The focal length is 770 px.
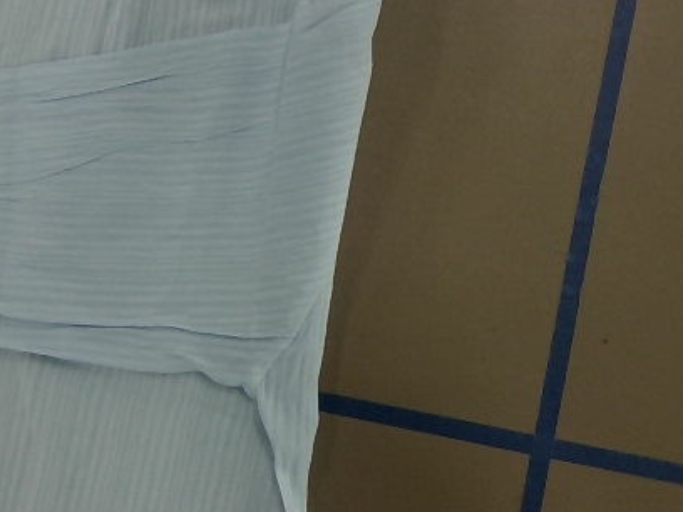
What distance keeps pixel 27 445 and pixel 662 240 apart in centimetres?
33.3

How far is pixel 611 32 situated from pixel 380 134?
0.422 ft

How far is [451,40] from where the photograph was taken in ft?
1.28

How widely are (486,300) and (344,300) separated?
7.1 cm

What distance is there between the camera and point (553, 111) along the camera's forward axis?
0.39 meters

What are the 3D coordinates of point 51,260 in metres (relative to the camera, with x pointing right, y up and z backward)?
(-0.147, -0.002, -0.397)

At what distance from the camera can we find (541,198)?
0.39m

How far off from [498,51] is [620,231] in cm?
11.0

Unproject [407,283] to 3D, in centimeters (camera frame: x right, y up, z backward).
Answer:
(3.3, -1.4, -39.1)

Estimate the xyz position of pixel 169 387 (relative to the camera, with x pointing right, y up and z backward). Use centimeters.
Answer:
(-8.5, -6.5, -39.3)

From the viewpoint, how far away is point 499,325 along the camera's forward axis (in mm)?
388

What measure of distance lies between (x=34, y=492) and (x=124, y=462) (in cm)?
4.8

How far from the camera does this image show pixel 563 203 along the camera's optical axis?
38.6 centimetres

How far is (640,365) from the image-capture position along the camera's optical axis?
0.38 m

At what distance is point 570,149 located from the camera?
38.6 centimetres

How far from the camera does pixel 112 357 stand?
39.5 cm

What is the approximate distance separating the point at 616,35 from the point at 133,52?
9.75 inches

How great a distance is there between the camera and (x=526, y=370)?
387mm
